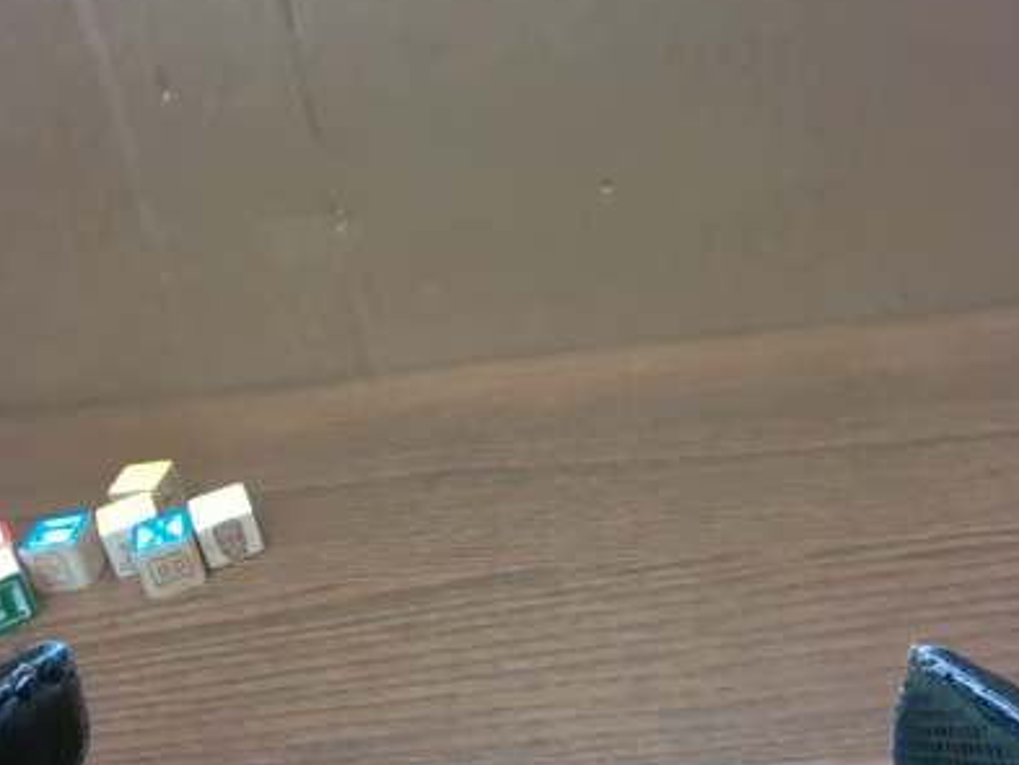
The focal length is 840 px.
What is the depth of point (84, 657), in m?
0.40
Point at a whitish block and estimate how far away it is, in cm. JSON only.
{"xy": [63, 553], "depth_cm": 44.1}
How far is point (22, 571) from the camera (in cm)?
43.3
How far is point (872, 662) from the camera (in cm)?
32.7
